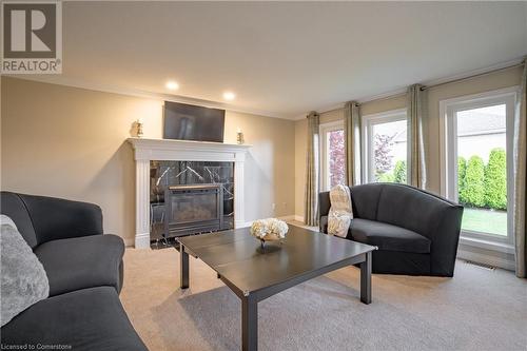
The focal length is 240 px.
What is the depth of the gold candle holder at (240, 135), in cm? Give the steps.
Edge pixels: (239, 128), (239, 144)
True size ≈ 31.1 cm
Size in the image = 144 - 128 = 16 px
Depth = focal length * true size / size in the image = 240 * 31.1 / 16 = 466.5 cm
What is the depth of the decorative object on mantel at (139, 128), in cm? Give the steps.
Edge pixels: (139, 119), (139, 137)
True size ≈ 27.2 cm
Size in the image = 137 - 119 = 18 px
Depth = focal length * true size / size in the image = 240 * 27.2 / 18 = 362.7 cm
